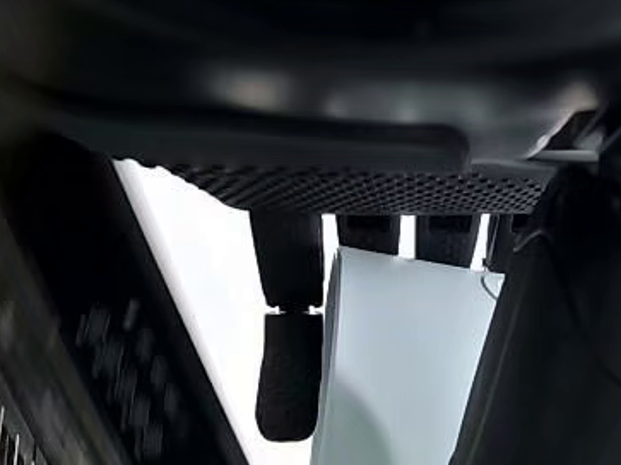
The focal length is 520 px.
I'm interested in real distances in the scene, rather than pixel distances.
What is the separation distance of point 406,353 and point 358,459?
29 millimetres

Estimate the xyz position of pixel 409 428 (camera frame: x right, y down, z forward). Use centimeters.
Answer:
(2.4, 4.8, 12.1)

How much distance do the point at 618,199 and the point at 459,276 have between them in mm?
79

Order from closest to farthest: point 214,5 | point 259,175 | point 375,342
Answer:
point 214,5, point 259,175, point 375,342

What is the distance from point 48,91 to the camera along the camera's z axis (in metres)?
0.062

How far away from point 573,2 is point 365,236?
98 millimetres

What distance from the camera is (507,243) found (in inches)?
5.07

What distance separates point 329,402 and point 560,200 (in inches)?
3.09

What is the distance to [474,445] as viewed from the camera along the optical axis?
0.079 m

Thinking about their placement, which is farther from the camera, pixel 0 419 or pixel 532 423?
pixel 0 419

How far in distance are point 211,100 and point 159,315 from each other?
0.409 m

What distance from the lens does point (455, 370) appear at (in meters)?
0.125

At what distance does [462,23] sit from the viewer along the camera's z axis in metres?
0.049

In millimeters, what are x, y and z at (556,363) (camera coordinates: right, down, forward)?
(33, 17, 65)

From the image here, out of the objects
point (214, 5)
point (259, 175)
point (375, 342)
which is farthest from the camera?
point (375, 342)

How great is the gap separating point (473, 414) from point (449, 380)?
0.044 m

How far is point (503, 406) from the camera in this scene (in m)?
0.073

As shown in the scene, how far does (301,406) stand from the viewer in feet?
0.468

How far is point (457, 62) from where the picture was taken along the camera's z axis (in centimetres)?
5.2

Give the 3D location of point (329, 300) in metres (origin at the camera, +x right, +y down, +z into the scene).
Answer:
(0.005, 0.017, 0.136)

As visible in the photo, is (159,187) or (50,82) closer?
(50,82)

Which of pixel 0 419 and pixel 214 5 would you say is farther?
pixel 0 419

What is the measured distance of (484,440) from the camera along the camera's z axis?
7.6 centimetres
